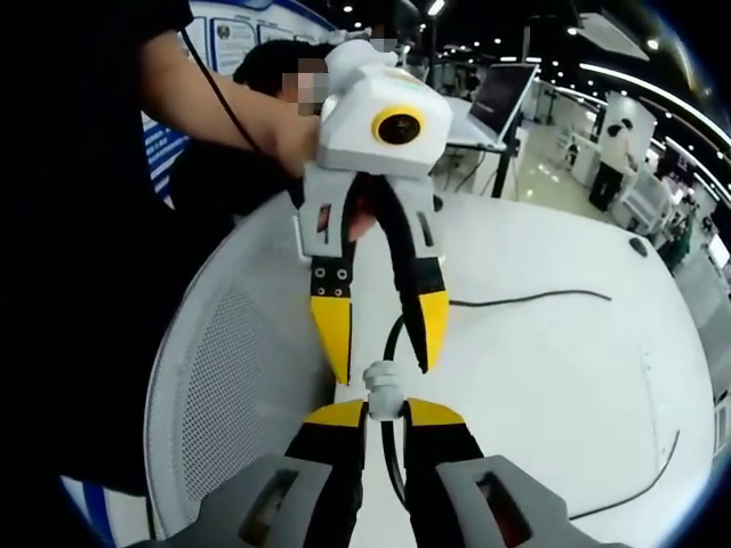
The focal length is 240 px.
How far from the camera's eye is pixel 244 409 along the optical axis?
19.4 centimetres

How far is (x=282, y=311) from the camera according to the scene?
27.5 cm

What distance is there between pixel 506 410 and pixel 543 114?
611.9 cm

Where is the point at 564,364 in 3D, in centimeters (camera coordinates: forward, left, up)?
(26.7, -28.4, -12.2)

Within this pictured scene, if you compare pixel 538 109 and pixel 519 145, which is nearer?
pixel 519 145

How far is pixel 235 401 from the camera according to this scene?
188 millimetres

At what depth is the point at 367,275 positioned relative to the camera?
38.5 cm

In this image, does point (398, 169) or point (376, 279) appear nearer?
point (398, 169)

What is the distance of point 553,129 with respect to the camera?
10.954 feet

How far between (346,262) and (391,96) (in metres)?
0.091

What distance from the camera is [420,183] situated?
0.154 meters

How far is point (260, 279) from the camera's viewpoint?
0.252m

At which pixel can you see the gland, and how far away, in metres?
(385, 386), 0.114 metres

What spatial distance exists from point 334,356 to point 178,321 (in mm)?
156

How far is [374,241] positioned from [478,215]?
255 millimetres

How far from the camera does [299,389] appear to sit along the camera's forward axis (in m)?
0.263

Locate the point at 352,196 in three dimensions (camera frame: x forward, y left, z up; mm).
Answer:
(155, 16, 58)

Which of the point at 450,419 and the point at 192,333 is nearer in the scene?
the point at 450,419
